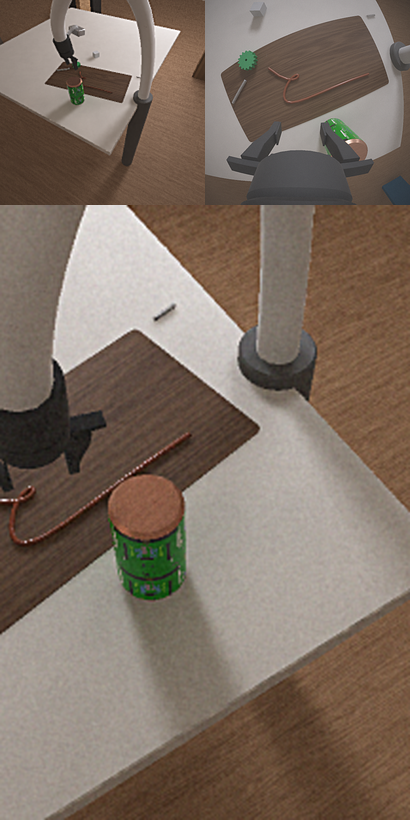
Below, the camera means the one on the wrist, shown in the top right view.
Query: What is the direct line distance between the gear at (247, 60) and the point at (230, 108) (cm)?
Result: ~13.6 centimeters
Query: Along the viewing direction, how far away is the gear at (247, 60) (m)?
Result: ~0.224 meters
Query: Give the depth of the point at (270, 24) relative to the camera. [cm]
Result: ~23.0 centimeters
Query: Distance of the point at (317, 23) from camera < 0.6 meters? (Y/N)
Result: Y
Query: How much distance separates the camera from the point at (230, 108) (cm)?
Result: ~25.6 centimeters
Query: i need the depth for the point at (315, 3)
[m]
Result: ~0.225 meters
